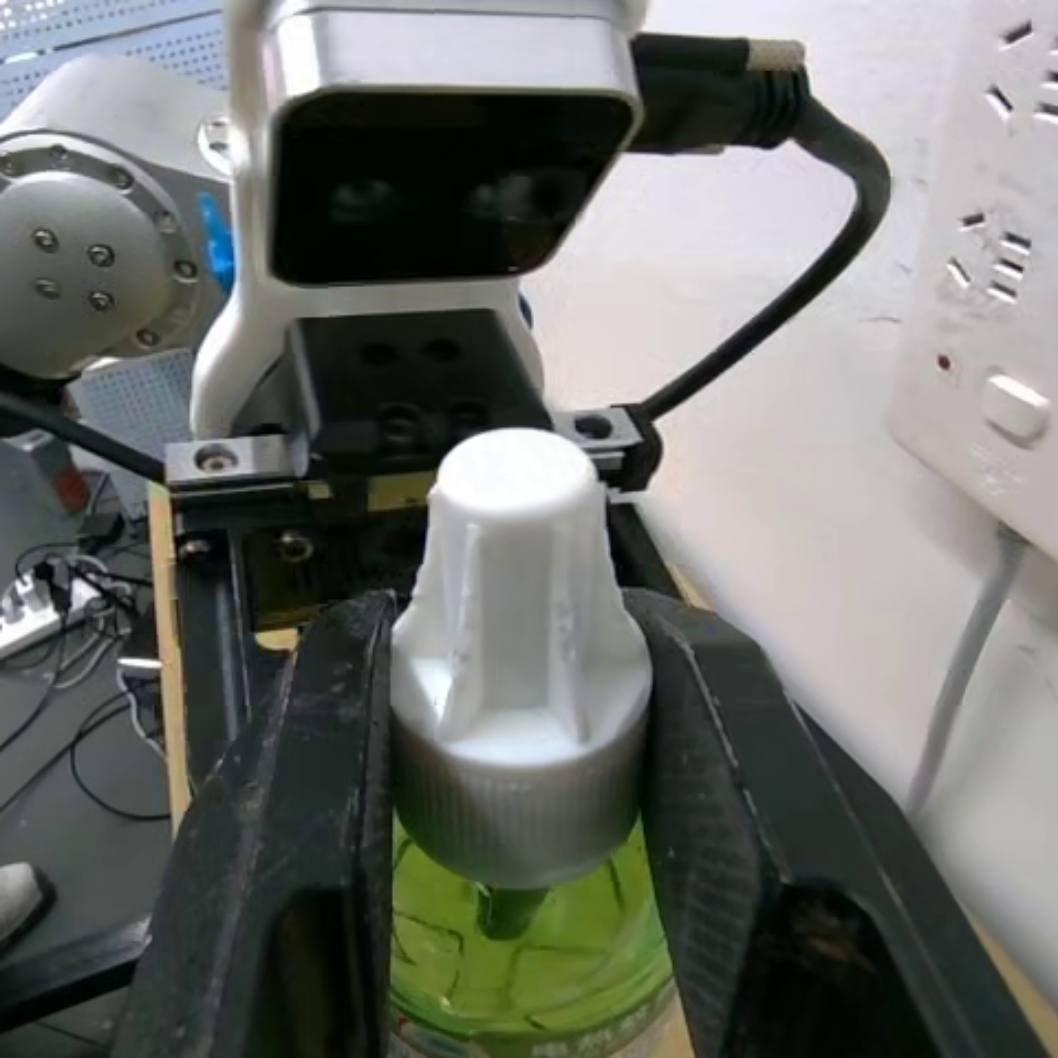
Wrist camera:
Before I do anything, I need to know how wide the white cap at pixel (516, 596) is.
2.4 cm

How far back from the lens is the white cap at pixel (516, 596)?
7.5 cm

